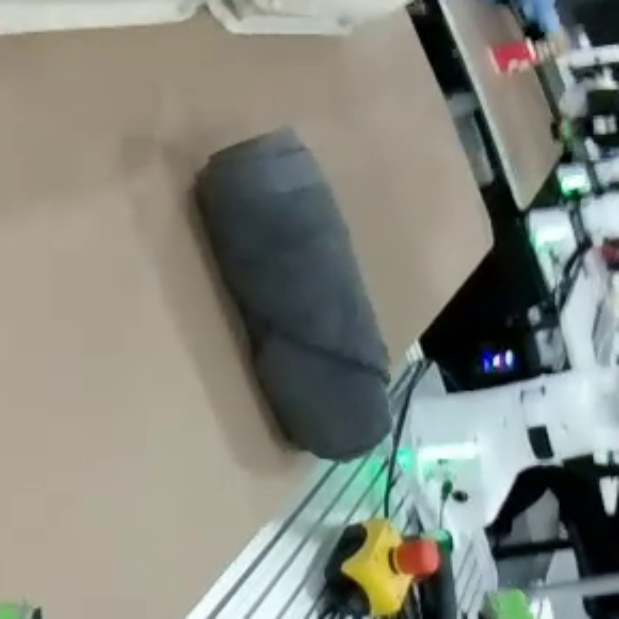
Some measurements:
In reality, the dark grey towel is 7.5 centimeters wide.
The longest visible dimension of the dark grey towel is 20.1 centimeters.
